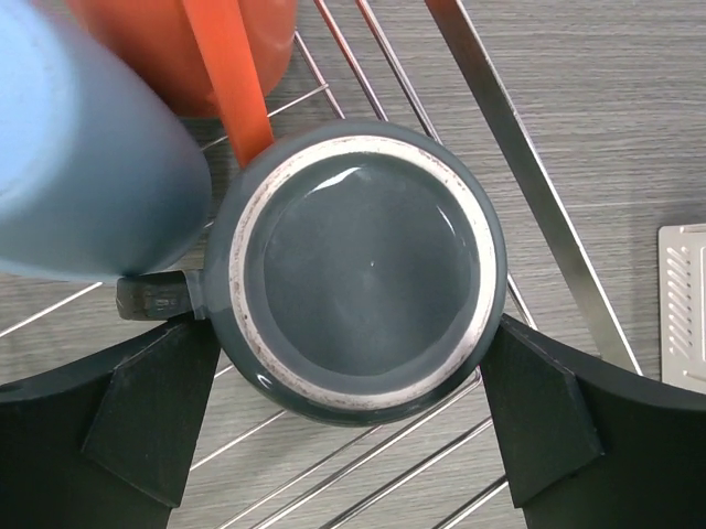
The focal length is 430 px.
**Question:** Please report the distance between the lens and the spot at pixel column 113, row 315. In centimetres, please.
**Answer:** 21.0cm

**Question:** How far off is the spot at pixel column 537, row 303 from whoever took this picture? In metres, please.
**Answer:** 0.241m

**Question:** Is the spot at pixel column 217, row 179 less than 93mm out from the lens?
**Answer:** nope

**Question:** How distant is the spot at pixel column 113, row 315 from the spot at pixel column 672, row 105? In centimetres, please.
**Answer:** 32.8cm

